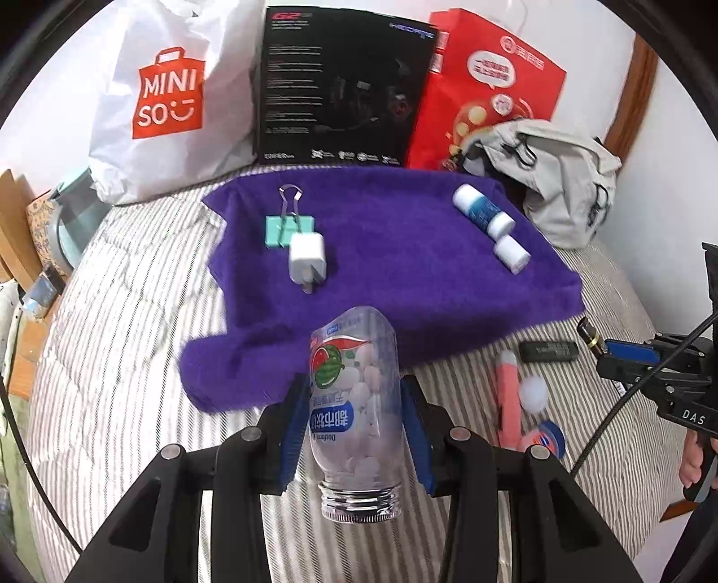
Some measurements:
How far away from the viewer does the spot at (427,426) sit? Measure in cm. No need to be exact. Approx. 8 cm
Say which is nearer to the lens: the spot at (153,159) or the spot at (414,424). The spot at (414,424)
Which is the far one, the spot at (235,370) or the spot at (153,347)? The spot at (153,347)
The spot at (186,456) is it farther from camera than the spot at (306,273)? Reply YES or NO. NO
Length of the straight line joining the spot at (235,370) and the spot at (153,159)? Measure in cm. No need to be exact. Approx. 28 cm
